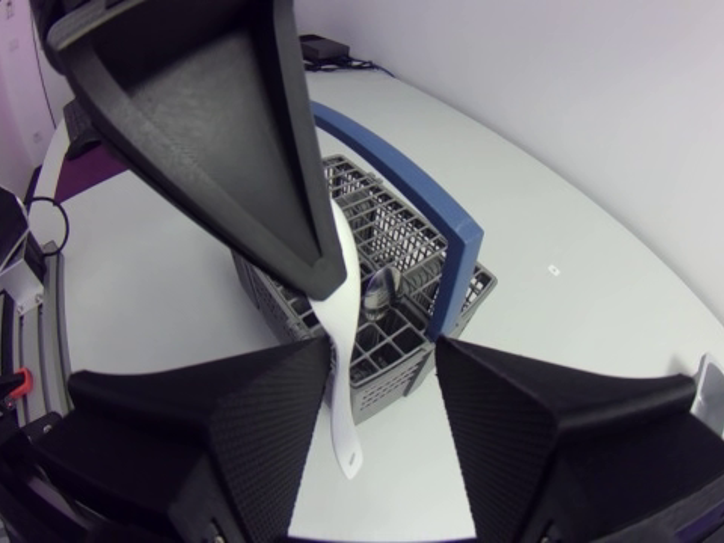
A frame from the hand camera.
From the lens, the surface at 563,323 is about 0.379 metres away.
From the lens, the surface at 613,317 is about 0.387 metres away.
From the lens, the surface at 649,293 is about 0.419 metres away.
